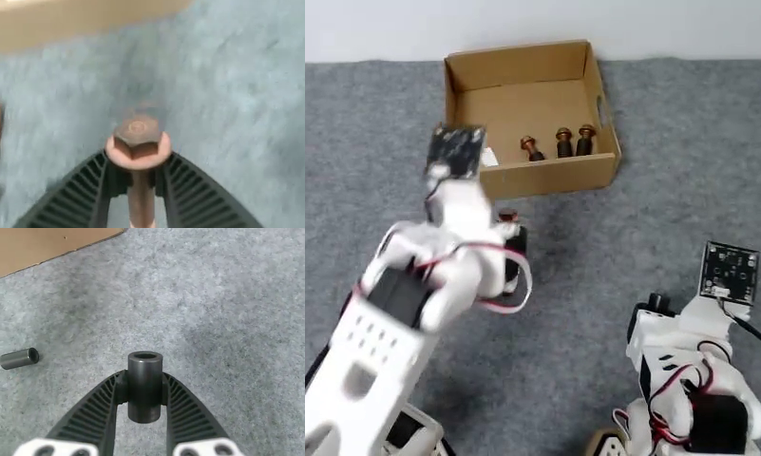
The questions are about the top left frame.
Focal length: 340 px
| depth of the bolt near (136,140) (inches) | 5 |
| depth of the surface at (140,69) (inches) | 12 |
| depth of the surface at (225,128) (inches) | 12 |
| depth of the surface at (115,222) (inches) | 10 |
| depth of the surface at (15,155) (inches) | 10 |
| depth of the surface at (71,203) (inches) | 4 |
